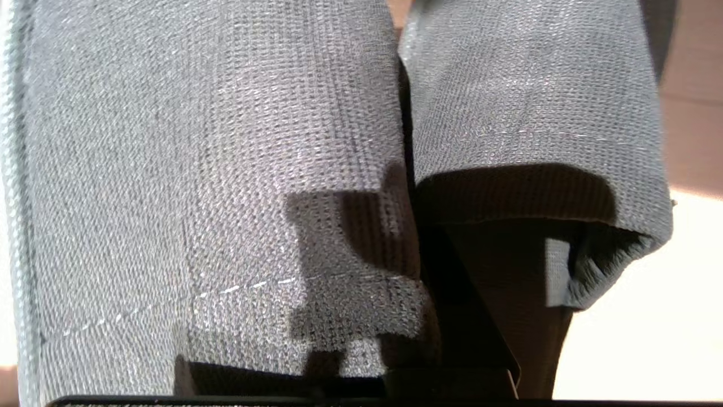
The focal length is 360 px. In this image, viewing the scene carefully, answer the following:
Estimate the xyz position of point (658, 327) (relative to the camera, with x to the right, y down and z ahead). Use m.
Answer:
(0.267, 0.111, 0.328)

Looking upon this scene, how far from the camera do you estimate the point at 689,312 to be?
322 mm

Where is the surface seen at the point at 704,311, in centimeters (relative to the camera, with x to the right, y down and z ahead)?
(30.0, 9.4, 32.0)

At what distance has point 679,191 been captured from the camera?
313mm

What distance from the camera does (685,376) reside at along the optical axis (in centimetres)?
32.8

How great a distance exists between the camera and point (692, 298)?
0.320 meters

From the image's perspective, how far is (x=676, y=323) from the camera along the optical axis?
1.066 ft

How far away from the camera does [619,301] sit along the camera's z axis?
332 millimetres

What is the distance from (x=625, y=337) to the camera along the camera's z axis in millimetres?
335

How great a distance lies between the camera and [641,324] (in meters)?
0.331

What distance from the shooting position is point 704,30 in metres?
0.297
